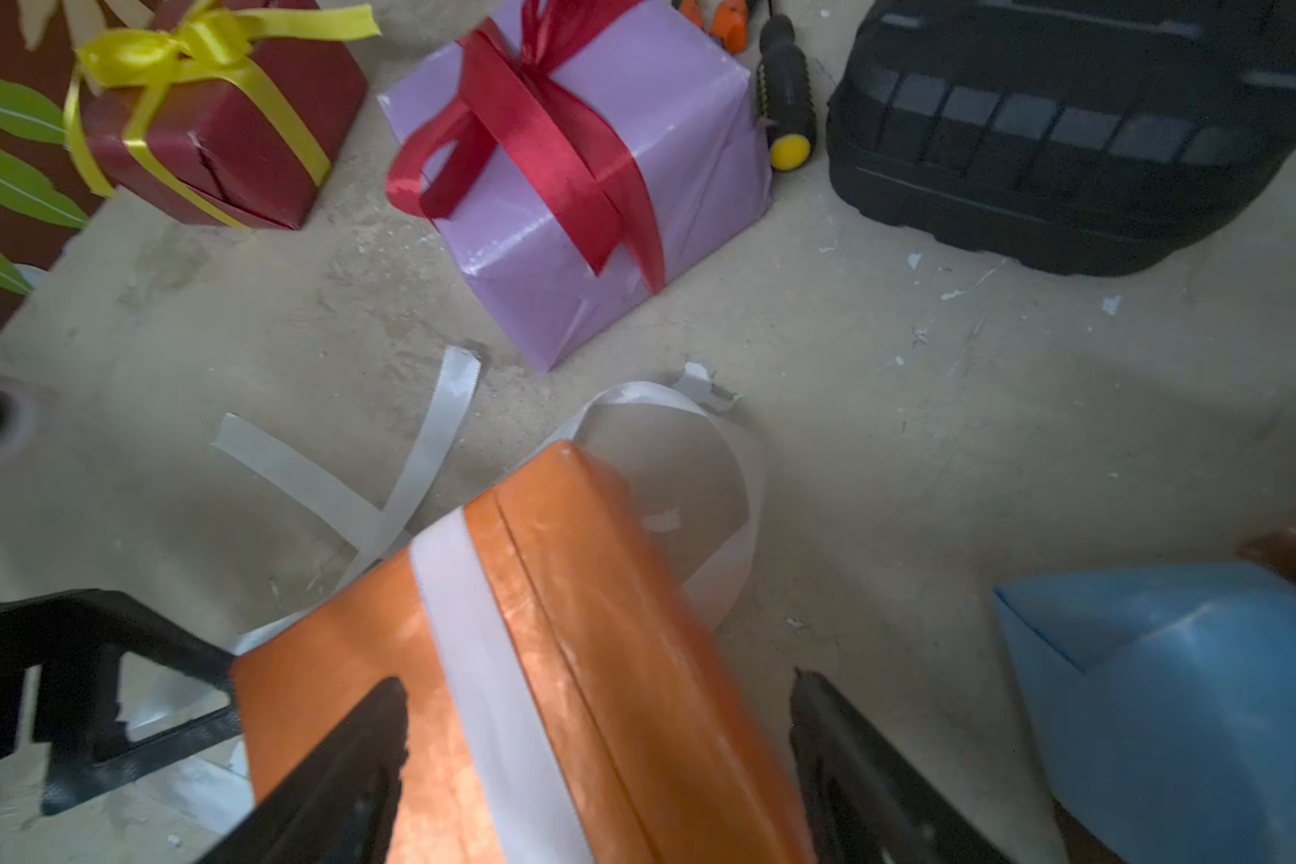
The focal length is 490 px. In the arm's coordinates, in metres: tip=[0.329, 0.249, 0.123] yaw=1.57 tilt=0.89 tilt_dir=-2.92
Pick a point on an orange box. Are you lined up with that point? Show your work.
Orange box: at (680, 785)
Where the gripper would land if it went straight down: (634, 690)
Offset right in the picture ~ 0.011 m
Offset up in the picture ~ -0.019 m
Picture right, in the arm's axes = (cos(yaw), sin(yaw)) = (cos(1.57), sin(1.57)) = (0.001, 1.000)
Picture up, in the arm's axes = (-sin(yaw), cos(yaw)) = (-1.000, 0.001)
Move = offset right * picture right + offset up * picture up = 0.011 * (0.001, 1.000) + (-0.019) * (-1.000, 0.001) = (0.019, 0.011) m
New position = tip + move = (0.329, 0.249) + (0.019, 0.011) = (0.348, 0.260) m
Length of the move = sqrt(0.019**2 + 0.011**2) = 0.022 m
Lined up (within 0.02 m)? 0.022 >= 0.02, so no
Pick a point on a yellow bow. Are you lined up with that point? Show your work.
Yellow bow: at (153, 59)
Where the gripper would land if it went straight down: (634, 690)
Offset right in the picture ~ -0.302 m
Offset up in the picture ~ 0.326 m
Picture right, in the arm's axes = (cos(yaw), sin(yaw)) = (cos(1.57), sin(1.57)) = (0.001, 1.000)
Picture up, in the arm's axes = (-sin(yaw), cos(yaw)) = (-1.000, 0.001)
Move = offset right * picture right + offset up * picture up = -0.302 * (0.001, 1.000) + 0.326 * (-1.000, 0.001) = (-0.326, -0.302) m
New position = tip + move = (0.329, 0.249) + (-0.326, -0.302) = (0.003, -0.053) m
Length of the move = sqrt((-0.326)**2 + (-0.302)**2) = 0.444 m
Lined up (within 0.02 m)? 0.444 >= 0.02, so no
